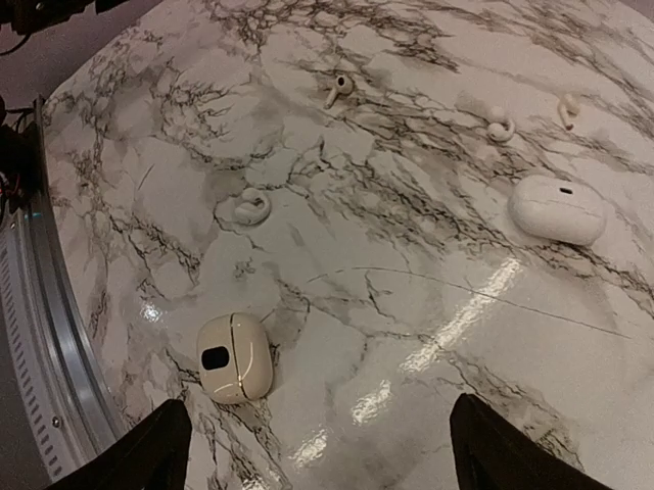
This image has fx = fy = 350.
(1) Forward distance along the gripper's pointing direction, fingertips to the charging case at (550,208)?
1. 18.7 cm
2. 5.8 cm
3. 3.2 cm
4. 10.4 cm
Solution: 4. 10.4 cm
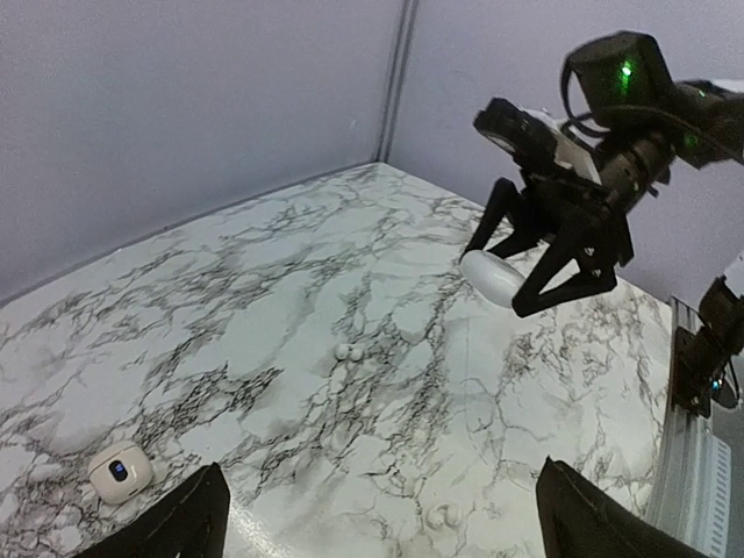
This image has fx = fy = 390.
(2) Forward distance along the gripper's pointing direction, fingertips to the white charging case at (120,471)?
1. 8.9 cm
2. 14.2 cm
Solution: 1. 8.9 cm
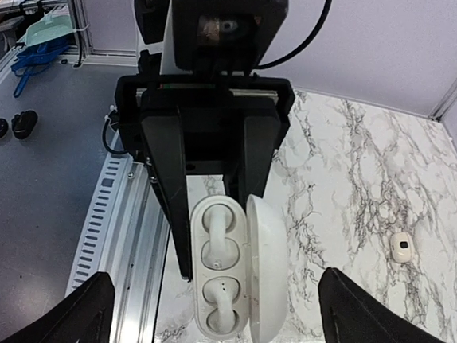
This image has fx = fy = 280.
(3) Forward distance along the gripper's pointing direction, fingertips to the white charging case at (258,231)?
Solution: 1.0 cm
